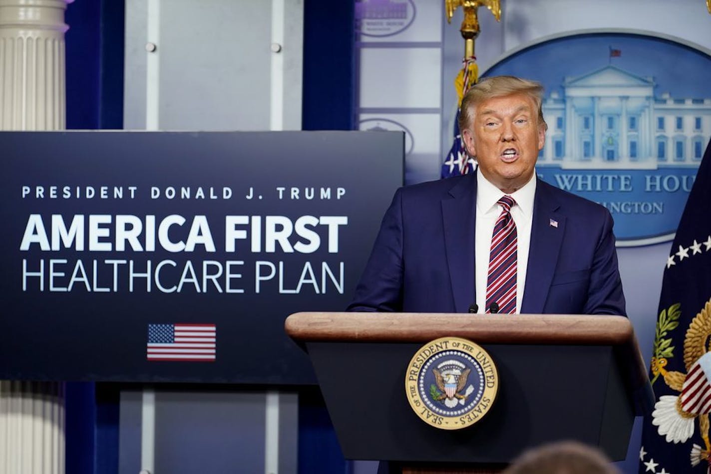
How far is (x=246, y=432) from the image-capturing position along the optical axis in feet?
25.1

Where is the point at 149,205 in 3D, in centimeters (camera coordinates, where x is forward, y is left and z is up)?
(718, 73, 11)

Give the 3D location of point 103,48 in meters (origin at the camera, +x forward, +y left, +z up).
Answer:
(8.06, 1.01, 0.75)

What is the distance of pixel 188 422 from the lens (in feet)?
25.1

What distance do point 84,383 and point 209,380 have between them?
1429 mm

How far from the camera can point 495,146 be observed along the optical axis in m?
4.62

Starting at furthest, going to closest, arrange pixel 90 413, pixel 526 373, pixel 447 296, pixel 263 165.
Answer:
1. pixel 90 413
2. pixel 263 165
3. pixel 447 296
4. pixel 526 373

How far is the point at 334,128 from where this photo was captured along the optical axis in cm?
806

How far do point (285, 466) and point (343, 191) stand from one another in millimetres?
1176

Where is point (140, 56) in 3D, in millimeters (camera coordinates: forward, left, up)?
(7840, 836, 702)

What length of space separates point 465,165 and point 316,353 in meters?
4.21

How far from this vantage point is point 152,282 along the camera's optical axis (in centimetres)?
713

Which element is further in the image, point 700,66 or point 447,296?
point 700,66

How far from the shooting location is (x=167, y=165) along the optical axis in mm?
7219

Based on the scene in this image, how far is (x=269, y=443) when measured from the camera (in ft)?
25.0

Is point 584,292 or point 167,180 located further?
point 167,180

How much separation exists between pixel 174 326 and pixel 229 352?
0.22 meters

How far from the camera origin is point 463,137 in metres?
4.86

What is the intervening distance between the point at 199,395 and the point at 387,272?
3263 mm

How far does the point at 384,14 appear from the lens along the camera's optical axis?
8.27 metres

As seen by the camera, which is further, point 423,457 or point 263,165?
point 263,165

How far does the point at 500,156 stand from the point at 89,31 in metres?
4.20

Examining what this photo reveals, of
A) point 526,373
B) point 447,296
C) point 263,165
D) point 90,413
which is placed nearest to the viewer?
point 526,373
